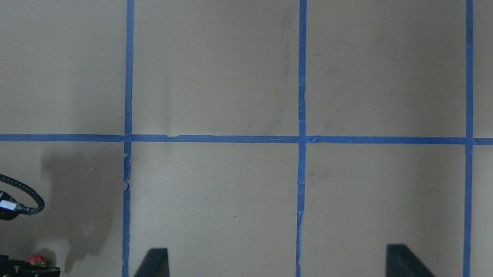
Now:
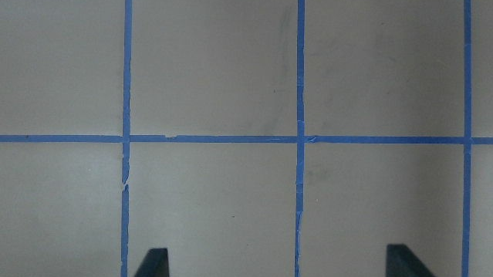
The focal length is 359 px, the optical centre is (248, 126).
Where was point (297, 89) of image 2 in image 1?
[299, 89]
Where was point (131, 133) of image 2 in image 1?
[133, 132]
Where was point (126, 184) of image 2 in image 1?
[127, 184]
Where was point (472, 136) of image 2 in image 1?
[474, 136]
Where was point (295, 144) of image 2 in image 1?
[296, 144]
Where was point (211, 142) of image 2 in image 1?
[213, 142]
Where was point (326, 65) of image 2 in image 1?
[328, 65]
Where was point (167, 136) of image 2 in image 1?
[168, 136]
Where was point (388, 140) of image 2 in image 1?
[390, 141]
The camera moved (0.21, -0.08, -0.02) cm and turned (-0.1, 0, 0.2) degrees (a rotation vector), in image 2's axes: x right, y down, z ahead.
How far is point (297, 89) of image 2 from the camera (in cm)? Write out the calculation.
Same point in image 1: (299, 89)
Lens distortion: small
Corrected for the turn = (299, 89) rotated by (0.1, 0, -0.2) degrees = (299, 88)
Disparity in x = 299 - 297 = 2 px, too small to triangulate
Depth by eye ~ 50.2 cm
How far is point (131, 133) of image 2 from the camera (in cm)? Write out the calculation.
Same point in image 1: (133, 132)
Lens distortion: small
Corrected for the turn = (133, 132) rotated by (0.1, 0, -0.2) degrees = (133, 132)
Disparity in x = 133 - 131 = 2 px, too small to triangulate
Depth by eye ~ 49.9 cm
